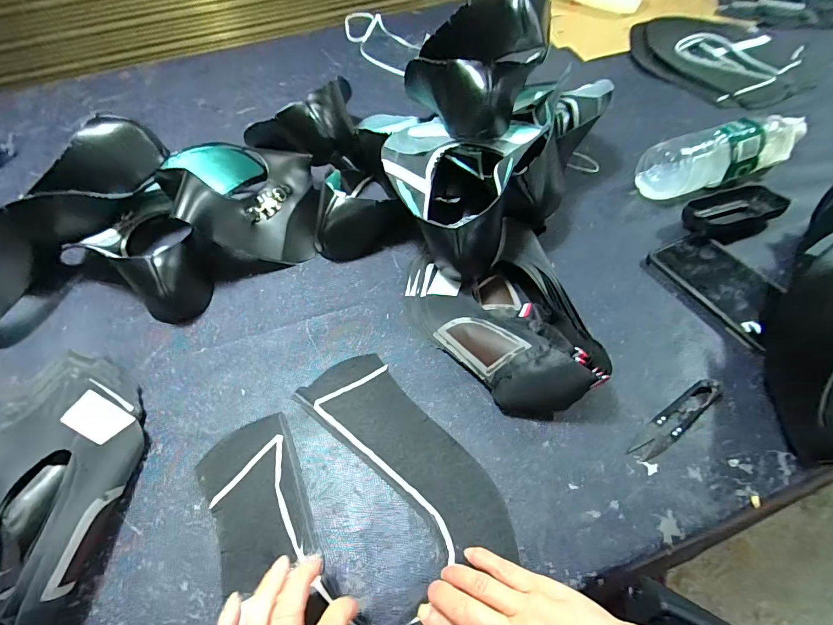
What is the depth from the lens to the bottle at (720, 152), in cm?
50.6
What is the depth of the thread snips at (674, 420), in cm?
33.9
